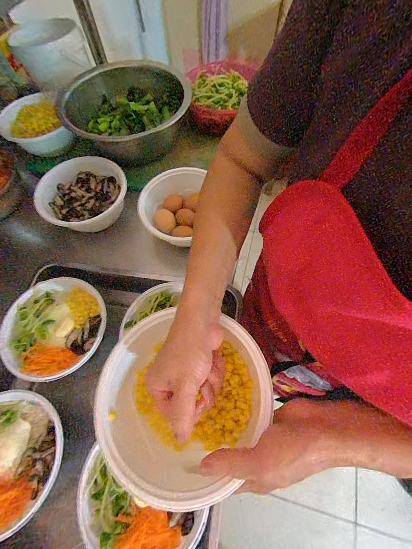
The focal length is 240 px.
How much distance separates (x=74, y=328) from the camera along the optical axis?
40.1 centimetres

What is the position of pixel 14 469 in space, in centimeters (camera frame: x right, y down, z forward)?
(-26.0, 26.4, 32.9)

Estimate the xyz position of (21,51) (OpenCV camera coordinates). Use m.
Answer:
(-0.491, -0.593, 0.645)

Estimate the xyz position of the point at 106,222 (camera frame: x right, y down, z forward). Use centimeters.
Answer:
(-21.5, -11.3, 52.8)

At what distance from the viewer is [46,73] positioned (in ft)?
2.42

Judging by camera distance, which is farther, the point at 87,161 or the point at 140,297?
the point at 87,161

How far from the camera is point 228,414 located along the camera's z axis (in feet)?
0.90

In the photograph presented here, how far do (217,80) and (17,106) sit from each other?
1.680 feet

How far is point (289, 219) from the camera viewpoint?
0.26m

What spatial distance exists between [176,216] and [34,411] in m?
0.41

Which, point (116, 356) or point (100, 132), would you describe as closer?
point (116, 356)

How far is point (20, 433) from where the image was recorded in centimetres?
35.1

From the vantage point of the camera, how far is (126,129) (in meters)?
0.64

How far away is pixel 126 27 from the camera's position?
0.80 meters

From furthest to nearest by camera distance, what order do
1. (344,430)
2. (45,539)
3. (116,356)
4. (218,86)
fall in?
(218,86), (45,539), (116,356), (344,430)

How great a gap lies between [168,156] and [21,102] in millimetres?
398

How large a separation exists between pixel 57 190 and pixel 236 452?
579 millimetres

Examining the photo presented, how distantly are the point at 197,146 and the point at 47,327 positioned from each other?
54.0 cm

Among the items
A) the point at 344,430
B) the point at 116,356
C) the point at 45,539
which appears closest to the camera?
the point at 344,430

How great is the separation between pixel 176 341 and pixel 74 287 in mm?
294

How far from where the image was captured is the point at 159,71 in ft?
2.02

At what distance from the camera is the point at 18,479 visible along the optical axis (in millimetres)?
324
